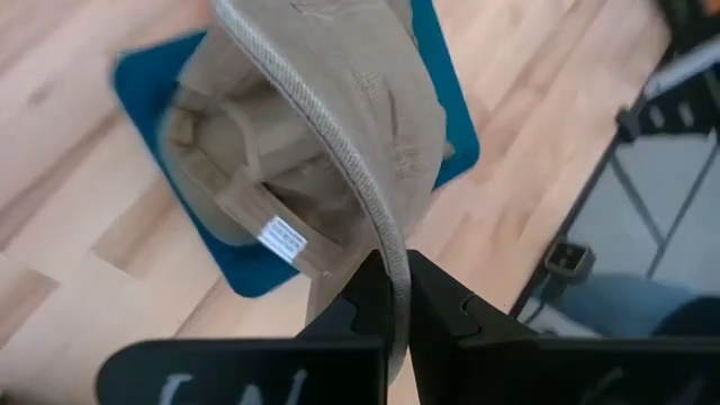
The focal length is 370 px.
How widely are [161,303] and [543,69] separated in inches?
20.23

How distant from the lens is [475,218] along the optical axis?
447 mm

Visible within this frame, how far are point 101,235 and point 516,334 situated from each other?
0.32m

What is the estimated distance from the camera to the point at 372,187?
8.1 cm

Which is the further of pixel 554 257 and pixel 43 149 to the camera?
pixel 554 257

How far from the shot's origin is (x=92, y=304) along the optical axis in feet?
0.94

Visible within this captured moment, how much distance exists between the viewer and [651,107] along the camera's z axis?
2.023ft

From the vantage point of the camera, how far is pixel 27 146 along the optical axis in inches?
10.20

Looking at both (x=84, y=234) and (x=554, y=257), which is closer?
(x=84, y=234)

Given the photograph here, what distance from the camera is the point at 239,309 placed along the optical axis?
0.34 metres

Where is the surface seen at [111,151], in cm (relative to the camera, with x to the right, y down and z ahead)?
(-19.5, -4.3, 28.1)

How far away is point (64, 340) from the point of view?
0.28m

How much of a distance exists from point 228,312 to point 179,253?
0.229ft

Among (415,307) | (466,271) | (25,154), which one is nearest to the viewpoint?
(415,307)

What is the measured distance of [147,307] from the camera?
0.30 metres

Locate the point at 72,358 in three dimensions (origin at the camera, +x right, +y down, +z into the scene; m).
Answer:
(-0.229, 0.120, 0.283)

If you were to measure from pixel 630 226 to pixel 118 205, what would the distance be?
742mm
